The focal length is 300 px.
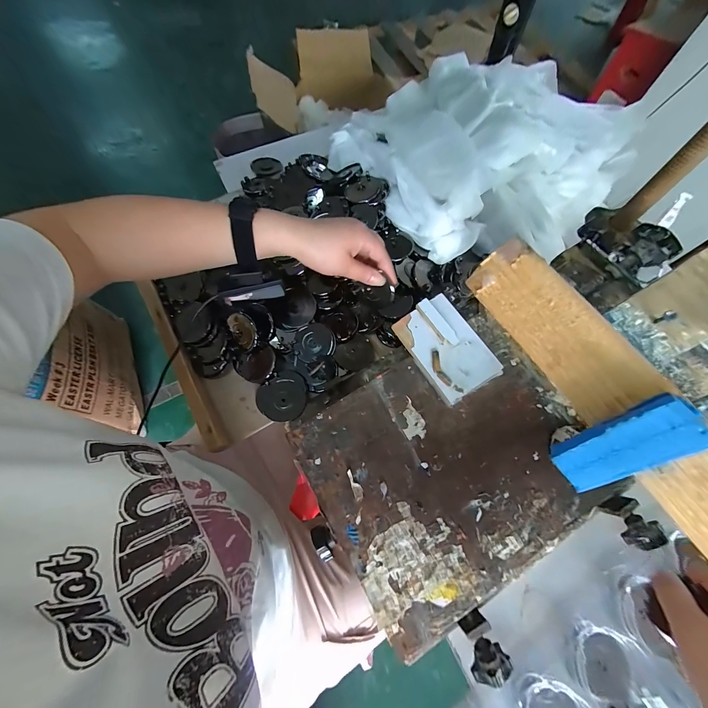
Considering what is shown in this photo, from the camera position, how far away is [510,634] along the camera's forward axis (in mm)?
331

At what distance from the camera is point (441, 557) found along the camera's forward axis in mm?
302

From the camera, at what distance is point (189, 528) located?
238 millimetres

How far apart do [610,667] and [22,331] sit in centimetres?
61.4

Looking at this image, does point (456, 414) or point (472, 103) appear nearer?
point (456, 414)

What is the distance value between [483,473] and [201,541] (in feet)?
0.90

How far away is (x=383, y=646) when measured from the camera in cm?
91.8

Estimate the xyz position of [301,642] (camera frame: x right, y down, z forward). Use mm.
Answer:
(-63, 343, 362)

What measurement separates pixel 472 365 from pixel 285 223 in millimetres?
259

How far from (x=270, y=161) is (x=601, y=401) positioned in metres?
0.68

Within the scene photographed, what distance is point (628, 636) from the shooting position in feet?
1.01

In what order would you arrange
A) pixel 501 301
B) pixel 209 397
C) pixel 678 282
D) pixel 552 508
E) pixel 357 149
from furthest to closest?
pixel 357 149
pixel 209 397
pixel 552 508
pixel 678 282
pixel 501 301

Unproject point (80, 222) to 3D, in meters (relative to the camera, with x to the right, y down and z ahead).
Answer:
(-0.239, -0.115, 0.266)

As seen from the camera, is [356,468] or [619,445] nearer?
[619,445]

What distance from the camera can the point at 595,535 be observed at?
0.37m

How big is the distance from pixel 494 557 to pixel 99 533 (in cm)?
33.0

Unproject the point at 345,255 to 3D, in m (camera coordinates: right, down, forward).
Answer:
(-0.010, -0.107, 0.329)

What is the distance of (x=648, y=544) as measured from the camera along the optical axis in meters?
0.31

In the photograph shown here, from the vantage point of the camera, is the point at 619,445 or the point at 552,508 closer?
the point at 619,445

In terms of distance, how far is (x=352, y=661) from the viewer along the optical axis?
394 mm

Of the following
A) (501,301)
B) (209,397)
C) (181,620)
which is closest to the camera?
(501,301)

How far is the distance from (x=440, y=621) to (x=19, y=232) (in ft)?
1.61

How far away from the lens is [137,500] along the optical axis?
0.21 m
